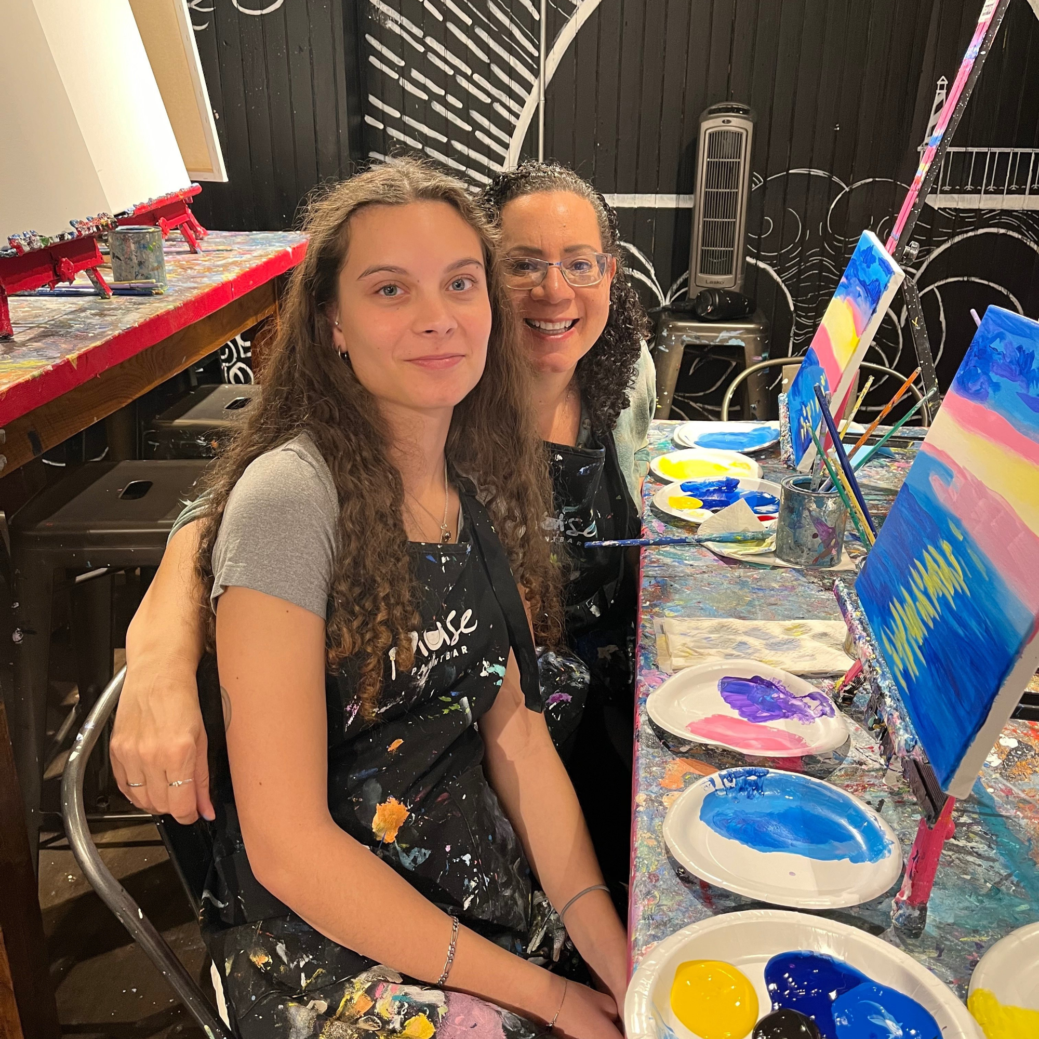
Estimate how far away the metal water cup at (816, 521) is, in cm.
163.3
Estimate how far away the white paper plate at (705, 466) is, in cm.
222.5
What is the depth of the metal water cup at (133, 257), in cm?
241.0
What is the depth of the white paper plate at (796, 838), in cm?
95.5
